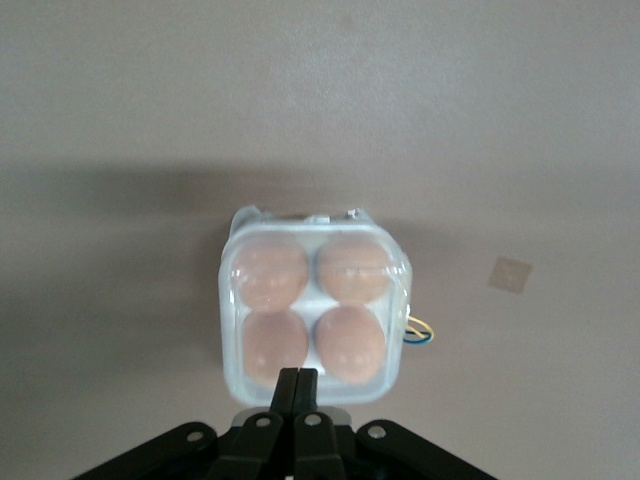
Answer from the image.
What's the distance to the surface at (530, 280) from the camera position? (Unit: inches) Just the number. 11.1
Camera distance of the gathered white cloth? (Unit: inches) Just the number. Not visible
